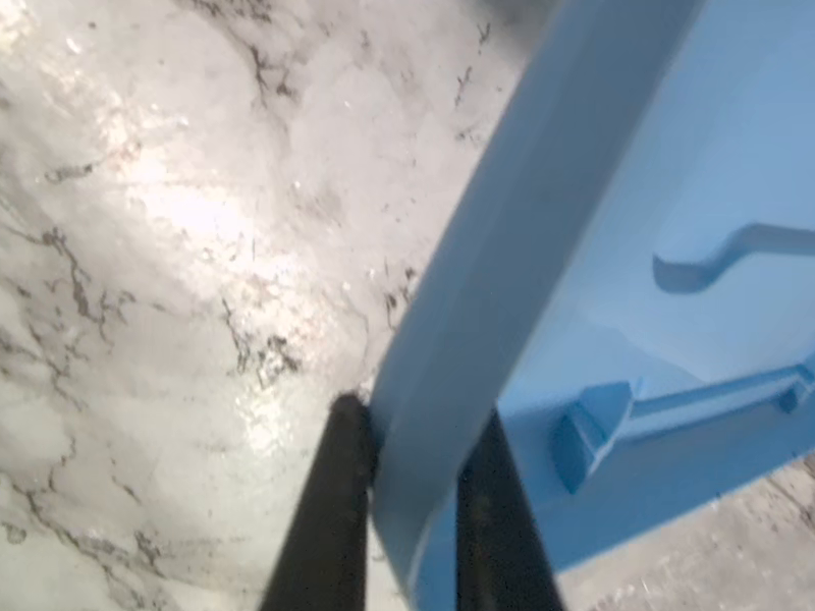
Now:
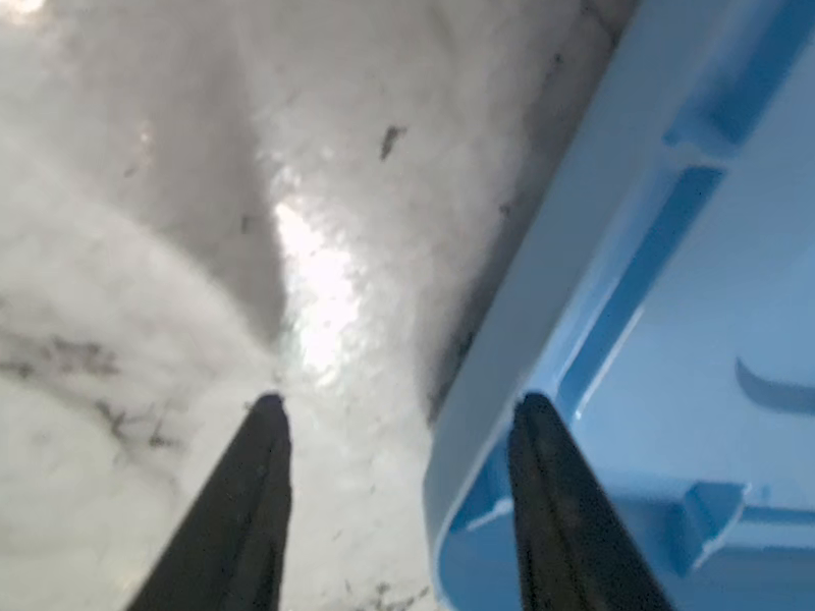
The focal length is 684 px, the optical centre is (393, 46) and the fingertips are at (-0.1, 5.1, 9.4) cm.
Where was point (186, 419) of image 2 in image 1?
[304, 71]
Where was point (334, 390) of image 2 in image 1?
[400, 62]
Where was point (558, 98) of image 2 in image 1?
out of view
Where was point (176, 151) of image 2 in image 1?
out of view
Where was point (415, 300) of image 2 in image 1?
out of view
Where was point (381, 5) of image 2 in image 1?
out of view
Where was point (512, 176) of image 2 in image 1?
out of view
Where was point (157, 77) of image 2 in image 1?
out of view
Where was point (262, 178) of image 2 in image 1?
out of view
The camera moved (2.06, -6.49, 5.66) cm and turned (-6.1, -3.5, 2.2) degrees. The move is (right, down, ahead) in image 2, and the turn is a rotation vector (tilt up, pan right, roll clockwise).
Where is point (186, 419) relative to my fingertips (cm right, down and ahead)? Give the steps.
Same point in image 1: (304, 71)
Lens distortion: small
Corrected for the turn = (304, 71) rotated by (6.1, 3.5, -2.2) degrees = (346, 1)
Parallax in y = 1 - 419 = -418 px
Pixels from centre = 1 - 46 = -45 px
Depth = (focal length * move down - pixels from centre * move ahead) / parallax = (684 * (-6.49) - (-45) * 5.66) / (-418) = (-4439.16 - (-254.7)) / (-418) = -4184.46 / (-418) = 10.0 cm
Right of the camera ~ -3.0 cm
Down from the camera ~ 5.1 cm
Offset = (right, down, depth) - fingertips = (-3.0, 5.1, 10.0) - (-0.1, 5.1, 9.4) = (-2.9, 0.0, 0.6) cm
Would the fingertips close on that exact spot? maybe
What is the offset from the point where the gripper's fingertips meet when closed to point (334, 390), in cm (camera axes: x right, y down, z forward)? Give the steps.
Same point in image 1: (400, 62)
Lens distortion: small
Corrected for the turn = (400, 62) rotated by (6.1, 3.5, -2.2) degrees = (441, -12)
Parallax in y = -12 - 390 = -402 px
Pixels from centre = -12 - 46 = -58 px
Depth = (focal length * move down - pixels from centre * move ahead) / parallax = (684 * (-6.49) - (-58) * 5.66) / (-402) = (-4439.16 - (-328.28)) / (-402) = -4110.88 / (-402) = 10.2 cm
Right of the camera ~ -0.9 cm
Down from the camera ~ 4.8 cm
Offset = (right, down, depth) - fingertips = (-0.9, 4.8, 10.2) - (-0.1, 5.1, 9.4) = (-0.8, -0.3, 0.8) cm
Would the fingertips close on that exact spot? maybe
